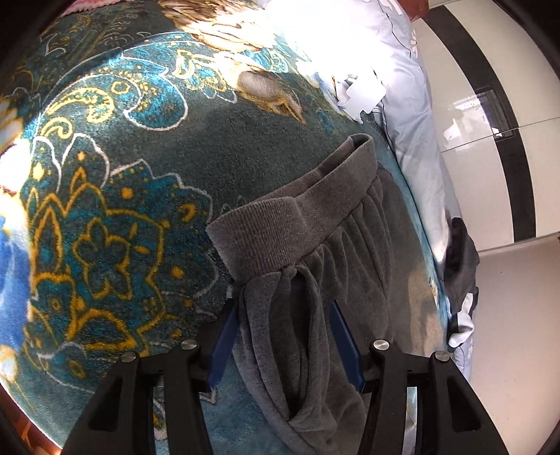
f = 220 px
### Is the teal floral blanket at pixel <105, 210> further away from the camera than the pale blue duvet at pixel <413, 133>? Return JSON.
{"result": false}

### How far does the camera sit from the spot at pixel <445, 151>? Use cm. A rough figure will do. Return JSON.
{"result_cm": 118}

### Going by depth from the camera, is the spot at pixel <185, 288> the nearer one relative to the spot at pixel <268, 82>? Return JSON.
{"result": true}

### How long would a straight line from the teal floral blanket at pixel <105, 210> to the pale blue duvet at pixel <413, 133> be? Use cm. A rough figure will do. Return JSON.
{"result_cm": 48}

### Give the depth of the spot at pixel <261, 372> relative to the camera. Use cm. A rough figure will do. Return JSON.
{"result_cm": 10}

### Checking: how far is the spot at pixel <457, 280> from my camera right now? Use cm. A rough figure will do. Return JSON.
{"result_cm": 39}

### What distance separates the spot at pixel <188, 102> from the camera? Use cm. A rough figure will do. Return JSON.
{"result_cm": 13}

